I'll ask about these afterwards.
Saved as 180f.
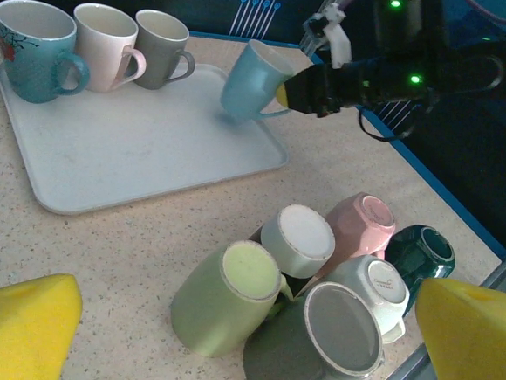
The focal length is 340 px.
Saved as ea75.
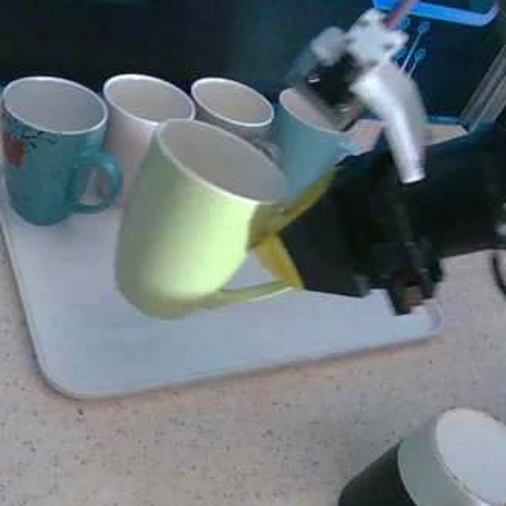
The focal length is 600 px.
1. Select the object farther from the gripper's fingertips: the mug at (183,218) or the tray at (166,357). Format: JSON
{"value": "tray"}
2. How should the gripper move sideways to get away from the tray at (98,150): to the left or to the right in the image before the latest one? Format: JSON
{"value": "right"}
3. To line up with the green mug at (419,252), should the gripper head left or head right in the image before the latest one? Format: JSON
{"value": "right"}
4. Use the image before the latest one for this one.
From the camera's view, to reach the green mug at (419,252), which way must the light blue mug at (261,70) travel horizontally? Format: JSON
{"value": "right"}
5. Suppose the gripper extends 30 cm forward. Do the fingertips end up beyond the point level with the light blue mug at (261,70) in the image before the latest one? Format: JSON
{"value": false}
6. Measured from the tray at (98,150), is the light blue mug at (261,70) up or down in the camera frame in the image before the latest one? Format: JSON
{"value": "up"}
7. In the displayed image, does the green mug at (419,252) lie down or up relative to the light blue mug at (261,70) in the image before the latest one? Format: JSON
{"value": "down"}
